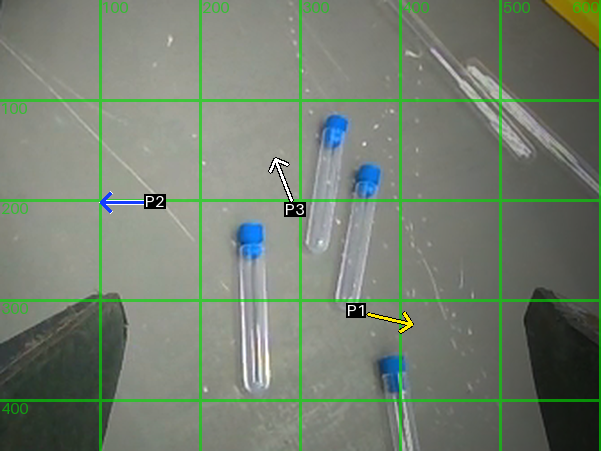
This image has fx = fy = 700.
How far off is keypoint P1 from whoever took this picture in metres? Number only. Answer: 0.399
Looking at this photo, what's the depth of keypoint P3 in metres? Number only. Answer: 0.403
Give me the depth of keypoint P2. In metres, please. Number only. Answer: 0.361
